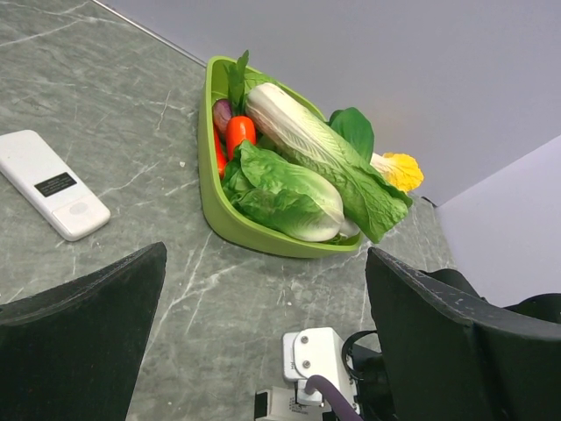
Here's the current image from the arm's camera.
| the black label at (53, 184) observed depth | 36 cm |
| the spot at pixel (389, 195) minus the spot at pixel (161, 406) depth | 15 cm |
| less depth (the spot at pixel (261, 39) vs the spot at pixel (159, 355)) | the spot at pixel (159, 355) |
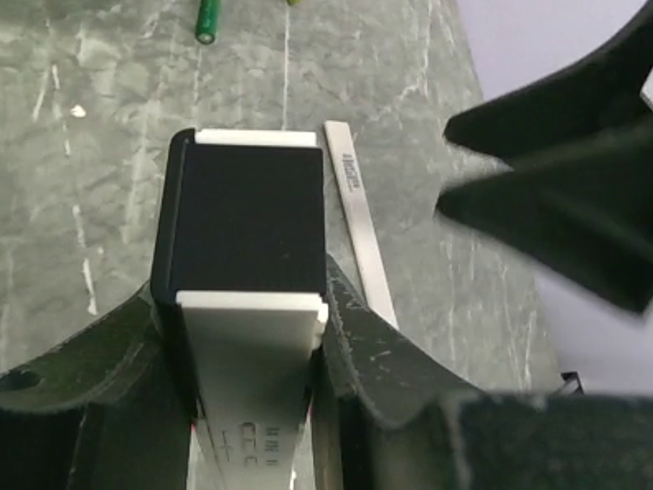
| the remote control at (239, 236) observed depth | 9 cm |
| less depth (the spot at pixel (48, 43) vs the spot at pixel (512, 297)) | the spot at pixel (48, 43) |
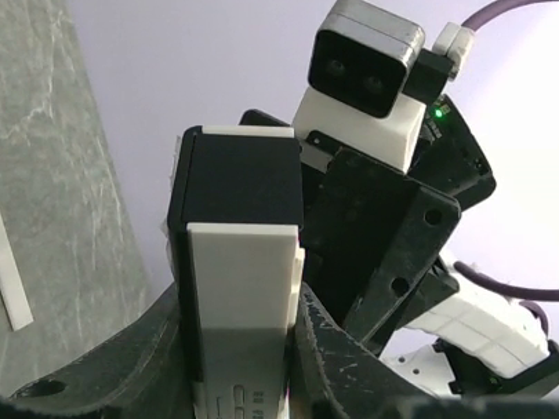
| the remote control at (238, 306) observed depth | 10 cm |
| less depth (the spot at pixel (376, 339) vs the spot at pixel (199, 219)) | the spot at pixel (199, 219) |
